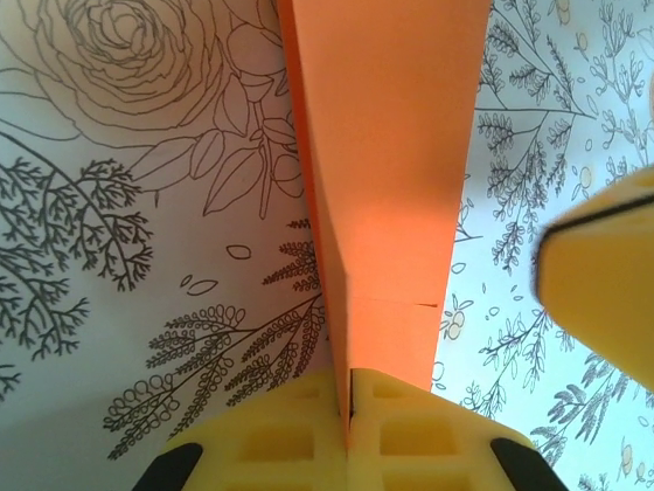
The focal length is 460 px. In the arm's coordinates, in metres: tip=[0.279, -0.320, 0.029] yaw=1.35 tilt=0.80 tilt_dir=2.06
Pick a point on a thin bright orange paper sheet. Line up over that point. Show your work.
Thin bright orange paper sheet: at (384, 21)
Where the gripper would land: (309, 375)
Offset right in the picture ≈ 0.017 m
Offset up in the picture ≈ 0.084 m
Picture right, in the arm's axes = (cos(yaw), sin(yaw)) = (cos(1.35), sin(1.35)) = (0.219, 0.976)
Picture up, in the arm's axes = (-sin(yaw), cos(yaw)) = (-0.976, 0.219)
Move = offset right × picture right + offset up × picture up = 0.017 × (0.219, 0.976) + 0.084 × (-0.976, 0.219) = (-0.078, 0.035) m
New position = tip + move = (0.279, -0.320) + (-0.078, 0.035) = (0.201, -0.285) m
Distance to move = √((-0.078)² + 0.035²) = 0.085 m
Already lined up (within 0.02 m)? 0.085 ≥ 0.02, so no
